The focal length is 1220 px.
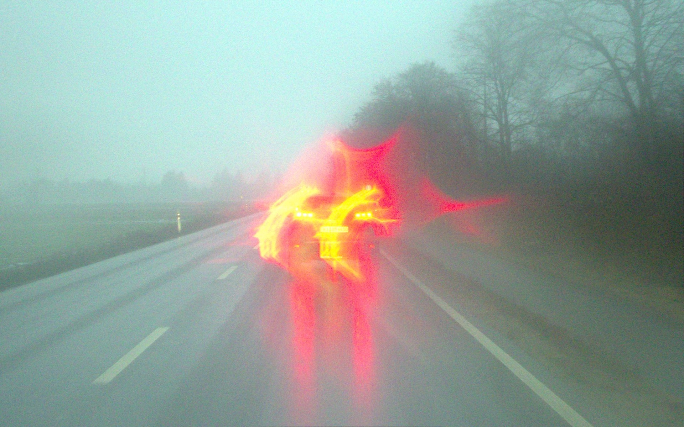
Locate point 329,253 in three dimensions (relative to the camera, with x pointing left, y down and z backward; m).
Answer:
(0.18, 0.80, -22.07)

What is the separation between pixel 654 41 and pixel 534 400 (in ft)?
104

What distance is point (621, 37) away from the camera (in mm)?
39135

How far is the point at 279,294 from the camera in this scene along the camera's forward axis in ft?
72.4

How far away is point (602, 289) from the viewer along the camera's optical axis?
22479 millimetres

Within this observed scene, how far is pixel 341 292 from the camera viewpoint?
22506mm

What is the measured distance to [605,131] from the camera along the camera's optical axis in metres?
27.3

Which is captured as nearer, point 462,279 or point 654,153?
point 462,279

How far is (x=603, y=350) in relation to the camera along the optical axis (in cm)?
1223

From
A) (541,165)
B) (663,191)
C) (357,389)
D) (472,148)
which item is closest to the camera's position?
(357,389)

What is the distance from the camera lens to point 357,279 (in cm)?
2227

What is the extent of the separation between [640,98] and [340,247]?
21846mm

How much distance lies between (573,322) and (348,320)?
22.0ft

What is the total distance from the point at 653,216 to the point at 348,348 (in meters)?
8.49

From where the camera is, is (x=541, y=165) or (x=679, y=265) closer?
(x=679, y=265)

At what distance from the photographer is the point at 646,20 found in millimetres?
39415

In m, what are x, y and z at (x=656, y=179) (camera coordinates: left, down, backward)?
(-6.86, -0.64, -26.44)

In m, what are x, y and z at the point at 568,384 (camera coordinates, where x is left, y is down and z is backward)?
(-1.95, 1.49, -10.43)

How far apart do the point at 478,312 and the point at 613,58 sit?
26.5 metres

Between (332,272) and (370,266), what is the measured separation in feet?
2.34

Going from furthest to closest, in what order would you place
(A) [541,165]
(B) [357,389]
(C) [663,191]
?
(A) [541,165], (C) [663,191], (B) [357,389]

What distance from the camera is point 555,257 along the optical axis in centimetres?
3195

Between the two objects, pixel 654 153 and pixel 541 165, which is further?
pixel 541 165
